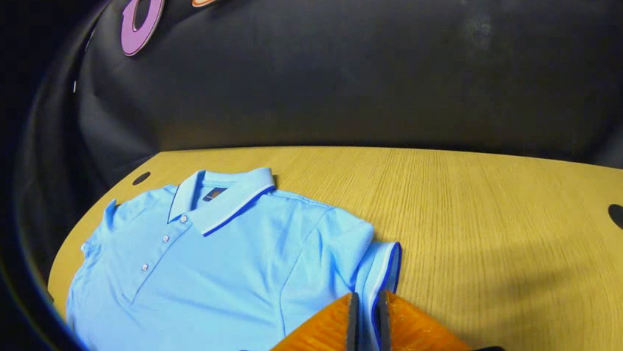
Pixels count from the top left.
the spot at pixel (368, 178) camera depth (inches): 10.8
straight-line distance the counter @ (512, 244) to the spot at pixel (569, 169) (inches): 9.0
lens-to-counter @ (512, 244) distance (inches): 5.4
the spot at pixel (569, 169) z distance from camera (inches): 7.4
